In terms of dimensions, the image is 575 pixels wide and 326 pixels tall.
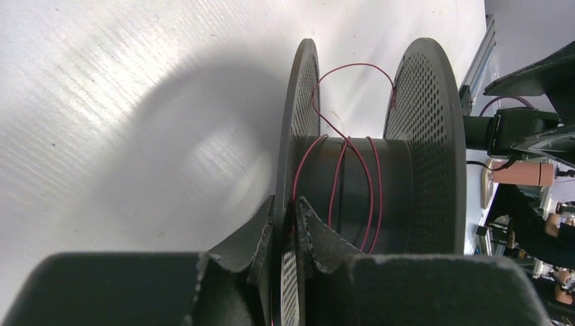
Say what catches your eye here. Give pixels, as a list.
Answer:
- cable [371,197]

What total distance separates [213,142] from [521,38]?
781 mm

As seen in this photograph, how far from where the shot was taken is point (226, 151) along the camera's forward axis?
221mm

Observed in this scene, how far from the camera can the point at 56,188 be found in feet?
0.498

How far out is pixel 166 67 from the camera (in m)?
0.181

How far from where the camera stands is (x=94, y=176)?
0.163 metres

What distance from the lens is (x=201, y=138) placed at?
205 millimetres

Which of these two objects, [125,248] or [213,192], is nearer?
[125,248]

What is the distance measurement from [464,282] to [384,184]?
137mm

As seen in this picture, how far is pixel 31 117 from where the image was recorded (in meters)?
0.141

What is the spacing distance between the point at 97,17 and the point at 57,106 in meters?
0.050

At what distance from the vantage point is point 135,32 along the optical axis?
166 mm

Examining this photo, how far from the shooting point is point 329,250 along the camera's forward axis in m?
0.079

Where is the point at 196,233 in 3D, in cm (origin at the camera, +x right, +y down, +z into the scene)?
(-7.0, 4.9, 21.4)

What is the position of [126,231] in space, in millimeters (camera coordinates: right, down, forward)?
(-102, 40, 179)

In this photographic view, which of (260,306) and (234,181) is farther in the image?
(234,181)

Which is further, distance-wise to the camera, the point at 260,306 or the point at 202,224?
the point at 202,224

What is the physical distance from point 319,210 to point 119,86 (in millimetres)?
132
